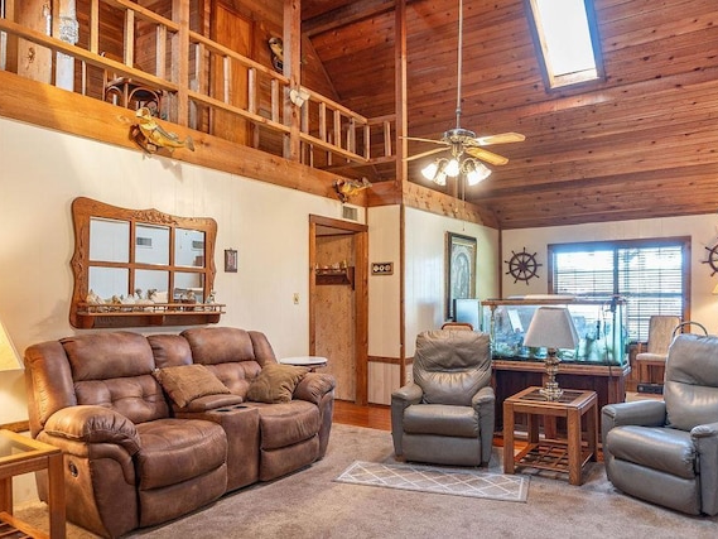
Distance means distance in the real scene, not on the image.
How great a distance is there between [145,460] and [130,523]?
36 centimetres

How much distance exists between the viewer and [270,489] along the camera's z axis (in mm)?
4002

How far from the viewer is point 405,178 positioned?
6.80m

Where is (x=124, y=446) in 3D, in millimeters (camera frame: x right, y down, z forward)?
(-1316, 991, 3187)

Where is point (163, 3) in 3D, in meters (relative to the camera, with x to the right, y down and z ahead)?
(-2.26, -3.08, 6.55)

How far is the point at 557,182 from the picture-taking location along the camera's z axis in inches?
318

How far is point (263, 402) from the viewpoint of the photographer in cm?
443

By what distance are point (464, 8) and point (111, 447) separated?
6.13 meters

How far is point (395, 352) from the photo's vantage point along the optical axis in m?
6.66

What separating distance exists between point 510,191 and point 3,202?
6778mm

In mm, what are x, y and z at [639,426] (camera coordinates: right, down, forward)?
(2005, 1119, 3977)

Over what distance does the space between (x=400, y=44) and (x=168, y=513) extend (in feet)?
18.5

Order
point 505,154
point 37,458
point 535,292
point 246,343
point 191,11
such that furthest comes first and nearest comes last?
point 535,292
point 505,154
point 191,11
point 246,343
point 37,458

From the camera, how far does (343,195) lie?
6490 mm

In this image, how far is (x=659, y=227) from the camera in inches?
325

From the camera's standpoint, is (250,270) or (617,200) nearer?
(250,270)

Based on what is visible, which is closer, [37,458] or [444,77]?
[37,458]

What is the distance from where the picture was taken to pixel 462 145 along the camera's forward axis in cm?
422

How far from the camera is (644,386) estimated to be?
756 cm

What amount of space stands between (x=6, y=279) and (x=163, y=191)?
1.38 meters

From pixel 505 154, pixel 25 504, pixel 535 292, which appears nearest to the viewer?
pixel 25 504

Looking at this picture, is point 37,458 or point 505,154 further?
point 505,154

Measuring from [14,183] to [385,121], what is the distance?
440 centimetres
